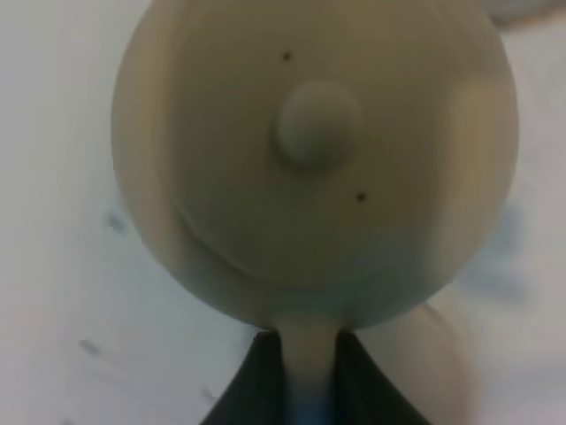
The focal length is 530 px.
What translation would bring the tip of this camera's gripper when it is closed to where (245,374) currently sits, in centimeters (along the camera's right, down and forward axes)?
(-1.1, -0.1, -2.4)

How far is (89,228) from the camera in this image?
0.994ft

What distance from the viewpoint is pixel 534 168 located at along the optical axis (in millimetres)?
213

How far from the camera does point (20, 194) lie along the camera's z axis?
0.32 metres

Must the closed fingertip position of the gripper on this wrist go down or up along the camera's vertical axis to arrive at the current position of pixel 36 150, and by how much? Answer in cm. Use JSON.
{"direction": "up", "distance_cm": 6.8}

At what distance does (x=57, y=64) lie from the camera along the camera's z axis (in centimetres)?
30.5

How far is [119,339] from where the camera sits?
0.978 ft

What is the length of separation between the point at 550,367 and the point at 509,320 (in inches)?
0.93

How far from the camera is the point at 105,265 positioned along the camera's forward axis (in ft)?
0.98

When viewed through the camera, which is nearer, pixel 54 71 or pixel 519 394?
pixel 519 394

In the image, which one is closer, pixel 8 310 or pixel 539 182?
pixel 539 182

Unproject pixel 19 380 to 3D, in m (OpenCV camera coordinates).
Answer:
(-0.161, 0.100, 0.326)

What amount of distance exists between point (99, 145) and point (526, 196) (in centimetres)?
21.7

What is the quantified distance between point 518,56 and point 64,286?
26.2 centimetres

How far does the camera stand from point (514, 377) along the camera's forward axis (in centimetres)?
22.4

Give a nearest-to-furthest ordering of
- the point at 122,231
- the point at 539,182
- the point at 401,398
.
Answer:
the point at 401,398 → the point at 539,182 → the point at 122,231

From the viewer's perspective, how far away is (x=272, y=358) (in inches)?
4.13

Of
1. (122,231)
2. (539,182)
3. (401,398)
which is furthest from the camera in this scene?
(122,231)

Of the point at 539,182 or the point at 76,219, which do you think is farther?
the point at 76,219

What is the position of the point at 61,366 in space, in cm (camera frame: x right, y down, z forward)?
(-13.1, 8.8, 31.4)

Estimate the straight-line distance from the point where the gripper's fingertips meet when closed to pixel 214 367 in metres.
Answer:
0.17

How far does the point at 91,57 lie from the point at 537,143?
0.23 m

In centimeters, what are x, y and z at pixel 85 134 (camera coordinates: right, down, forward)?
(-11.2, -4.5, 30.0)

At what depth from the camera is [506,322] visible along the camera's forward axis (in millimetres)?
222

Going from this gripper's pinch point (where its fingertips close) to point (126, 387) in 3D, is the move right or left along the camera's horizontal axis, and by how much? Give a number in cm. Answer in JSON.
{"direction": "left", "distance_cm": 9.2}

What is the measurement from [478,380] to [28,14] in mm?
306

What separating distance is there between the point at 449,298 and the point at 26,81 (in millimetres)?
262
